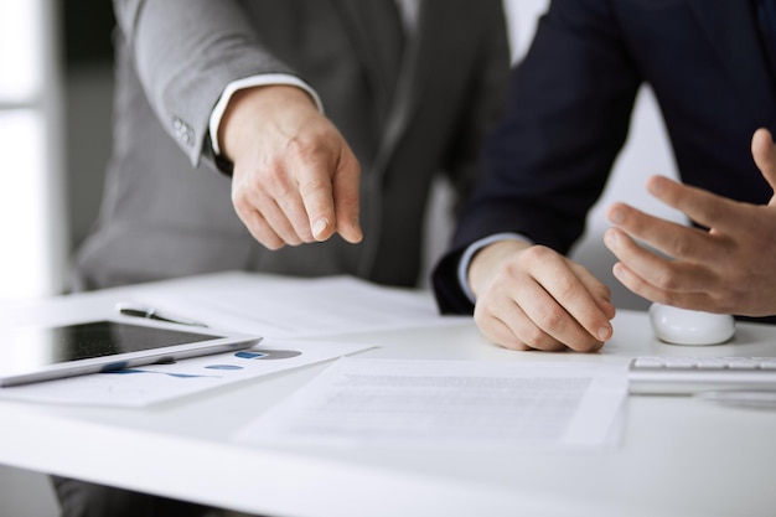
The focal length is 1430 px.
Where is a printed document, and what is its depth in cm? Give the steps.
Location: (449, 406)
Opposite edges: (237, 435), (624, 398)
Apparent span = √((624 - 237)² + (435 - 398)²) = 389 px
Physical span ≈ 23.6 cm
Distance = focal length · physical span / apparent span = 1430 · 23.6 / 389 = 86.8 cm
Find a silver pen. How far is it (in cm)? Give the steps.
Location: (154, 314)
Opposite edges: (115, 305), (206, 325)
Apparent span = √((206 - 115)² + (325 - 305)²) = 93 px
Physical span ≈ 7.5 cm
Distance = focal length · physical span / apparent span = 1430 · 7.5 / 93 = 115.3 cm
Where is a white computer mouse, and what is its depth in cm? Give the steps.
Location: (691, 325)
Opposite edges: (650, 320), (734, 331)
Apparent span = √((734 - 650)² + (331 - 320)²) = 85 px
Physical span ≈ 6.3 cm
Distance = focal length · physical span / apparent span = 1430 · 6.3 / 85 = 106.0 cm
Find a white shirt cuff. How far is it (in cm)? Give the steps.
Location: (251, 84)
Opposite edges: (211, 115), (299, 78)
Apparent span = √((299 - 211)² + (115 - 78)²) = 95 px
Physical span ≈ 8.0 cm
Distance = focal length · physical span / apparent span = 1430 · 8.0 / 95 = 120.4 cm
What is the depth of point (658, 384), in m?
0.909
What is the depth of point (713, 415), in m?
0.866
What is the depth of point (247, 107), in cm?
119.6
